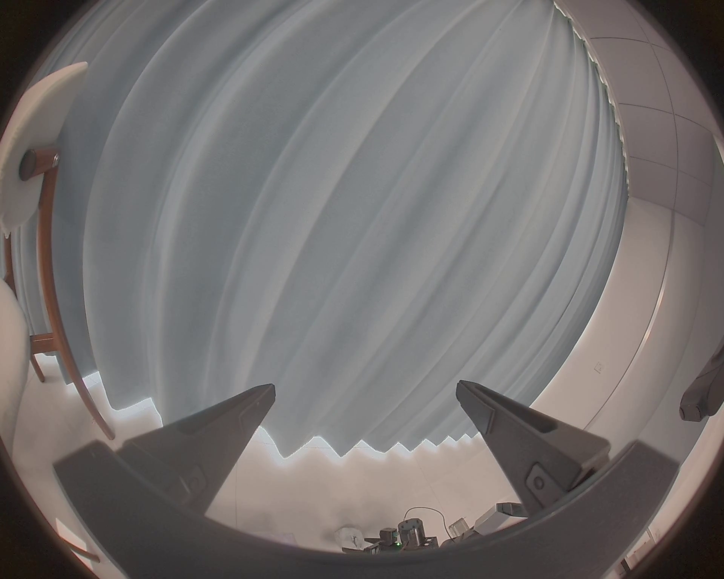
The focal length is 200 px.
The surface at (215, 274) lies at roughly 11.6 inches from the camera.
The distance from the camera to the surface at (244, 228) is 11.5 inches.
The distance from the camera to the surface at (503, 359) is 25.3 inches.
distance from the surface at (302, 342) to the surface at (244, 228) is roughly 10.7 inches
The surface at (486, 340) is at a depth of 21.2 inches.
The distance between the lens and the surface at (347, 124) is 8.8 inches.
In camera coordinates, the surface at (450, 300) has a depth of 18.0 inches.
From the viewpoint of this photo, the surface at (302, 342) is 17.0 inches away.
